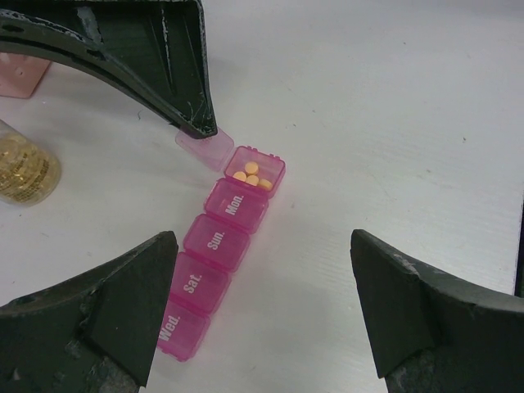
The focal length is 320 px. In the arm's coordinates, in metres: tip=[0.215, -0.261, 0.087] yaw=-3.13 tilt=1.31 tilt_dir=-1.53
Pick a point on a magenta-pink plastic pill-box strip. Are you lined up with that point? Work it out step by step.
Magenta-pink plastic pill-box strip: pixel (217, 239)
Spot straight below the gripper: (277, 269)
Gap right in the image ≈ -0.036 m
Gap up in the image ≈ 0.015 m
Image right, in the arm's axes = (cos(yaw), sin(yaw)) = (cos(-3.13), sin(-3.13)) = (-1.000, -0.012)
Image up, in the arm's axes = (-sin(yaw), cos(yaw)) = (0.012, -1.000)
Move = gap right * image right + gap up * image up = -0.036 * (-1.000, -0.012) + 0.015 * (0.012, -1.000) = (0.036, -0.015) m
Goal = tip + move = (0.215, -0.261) + (0.036, -0.015) = (0.251, -0.276) m
Distance to move = sqrt(0.036^2 + (-0.015)^2) = 0.039 m
Lined up (within 0.02 m)? 0.039 >= 0.02, so no
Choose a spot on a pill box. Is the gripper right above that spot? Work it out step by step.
Pill box: pixel (199, 286)
Spot straight below the gripper: (277, 269)
Gap right in the image ≈ -0.046 m
Gap up in the image ≈ -0.013 m
Image right, in the arm's axes = (cos(yaw), sin(yaw)) = (cos(-3.13), sin(-3.13)) = (-1.000, -0.012)
Image up, in the arm's axes = (-sin(yaw), cos(yaw)) = (0.012, -1.000)
Move = gap right * image right + gap up * image up = -0.046 * (-1.000, -0.012) + (-0.013) * (0.012, -1.000) = (0.046, 0.014) m
Goal = tip + move = (0.215, -0.261) + (0.046, 0.014) = (0.261, -0.247) m
Distance to move = sqrt(0.046^2 + 0.014^2) = 0.048 m
Lined up (within 0.02 m)? 0.048 >= 0.02, so no
